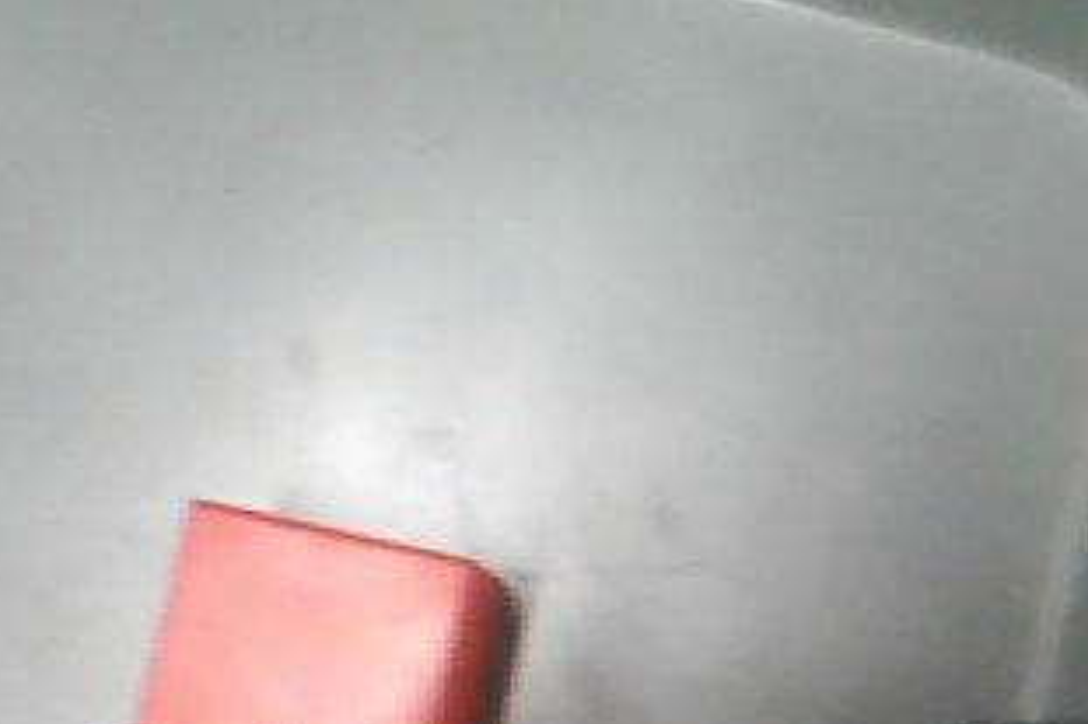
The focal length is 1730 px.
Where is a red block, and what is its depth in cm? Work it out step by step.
Position in the image: (334, 648)
Edges: (155, 644), (486, 720)
Apparent size = sqrt((486 - 155)**2 + (720 - 644)**2) = 340 px
Physical size ~ 3.8 cm
Depth = focal length * physical size / apparent size = 1730 * 3.8 / 340 = 19.3 cm
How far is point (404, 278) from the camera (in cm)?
24.1
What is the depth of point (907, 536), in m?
0.230
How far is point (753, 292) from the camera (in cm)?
23.6
